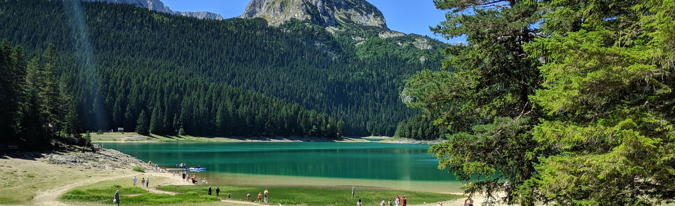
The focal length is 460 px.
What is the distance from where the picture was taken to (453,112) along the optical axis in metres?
17.7

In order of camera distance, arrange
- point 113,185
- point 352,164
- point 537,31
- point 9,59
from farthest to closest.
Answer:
point 352,164
point 9,59
point 113,185
point 537,31

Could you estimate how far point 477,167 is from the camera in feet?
50.0

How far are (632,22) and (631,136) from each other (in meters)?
3.15

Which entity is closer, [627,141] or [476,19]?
[627,141]

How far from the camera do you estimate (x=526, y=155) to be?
14.2 meters

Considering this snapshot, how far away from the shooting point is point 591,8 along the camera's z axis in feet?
37.9

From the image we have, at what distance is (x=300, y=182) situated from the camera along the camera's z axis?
53073 millimetres

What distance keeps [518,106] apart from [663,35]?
727 cm

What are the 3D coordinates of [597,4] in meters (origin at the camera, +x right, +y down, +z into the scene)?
(6.53, -2.46, 11.46)

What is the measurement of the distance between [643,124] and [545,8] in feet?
17.8

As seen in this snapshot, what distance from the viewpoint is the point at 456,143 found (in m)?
15.6

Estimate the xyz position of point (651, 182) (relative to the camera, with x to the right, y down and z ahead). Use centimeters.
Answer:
(763, 194, 1110)

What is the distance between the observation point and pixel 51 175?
45385mm

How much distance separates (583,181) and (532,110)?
168 inches

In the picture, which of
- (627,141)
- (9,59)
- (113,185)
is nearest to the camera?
(627,141)

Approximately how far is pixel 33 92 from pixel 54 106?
10.4 metres

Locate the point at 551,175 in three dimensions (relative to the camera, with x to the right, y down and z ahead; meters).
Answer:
(5.18, 1.75, 11.07)

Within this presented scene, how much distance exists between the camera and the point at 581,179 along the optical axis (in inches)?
415

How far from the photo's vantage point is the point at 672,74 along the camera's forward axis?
31.4 ft

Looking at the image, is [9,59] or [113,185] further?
[9,59]

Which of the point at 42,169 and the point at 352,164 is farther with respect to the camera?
the point at 352,164

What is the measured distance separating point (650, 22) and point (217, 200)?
3355cm
